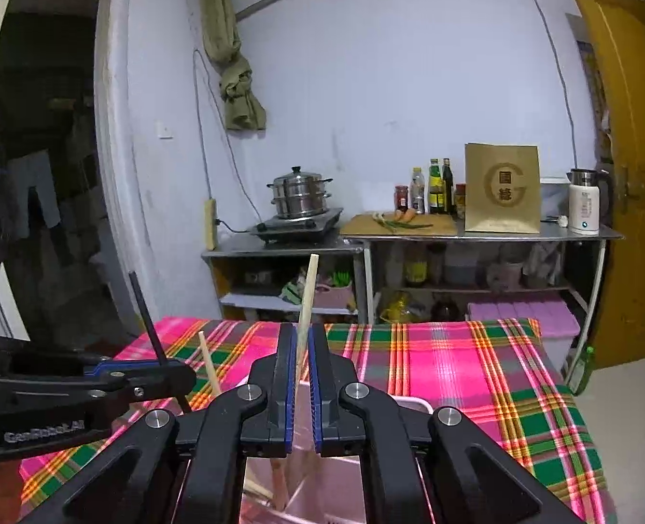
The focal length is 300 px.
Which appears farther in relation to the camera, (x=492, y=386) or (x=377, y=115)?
(x=377, y=115)

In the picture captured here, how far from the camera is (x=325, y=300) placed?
1.19 metres

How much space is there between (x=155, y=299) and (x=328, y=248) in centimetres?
73.8

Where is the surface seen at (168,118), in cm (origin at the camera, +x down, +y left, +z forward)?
(-61.5, 64.5, 103.8)

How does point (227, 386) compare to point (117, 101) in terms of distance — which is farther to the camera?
point (117, 101)

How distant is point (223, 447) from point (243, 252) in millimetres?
1199

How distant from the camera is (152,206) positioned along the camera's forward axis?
3.337 ft

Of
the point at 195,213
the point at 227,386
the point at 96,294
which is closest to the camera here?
the point at 227,386

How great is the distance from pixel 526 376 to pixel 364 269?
31.67 inches

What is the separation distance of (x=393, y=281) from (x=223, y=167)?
101.4cm

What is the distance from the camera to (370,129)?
134.7 centimetres

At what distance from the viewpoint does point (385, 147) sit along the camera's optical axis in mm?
1352

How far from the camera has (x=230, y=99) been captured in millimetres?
1375

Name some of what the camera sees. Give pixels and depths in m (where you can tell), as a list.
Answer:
- holder [329,474]: 0.162 m
- light wooden stick [307,301]

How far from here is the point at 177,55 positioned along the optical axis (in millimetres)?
1003

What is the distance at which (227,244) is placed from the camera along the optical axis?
1.35 m

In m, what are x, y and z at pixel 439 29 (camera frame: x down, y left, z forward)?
(-1.133, -0.609, 1.048)

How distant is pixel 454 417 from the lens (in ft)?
0.22
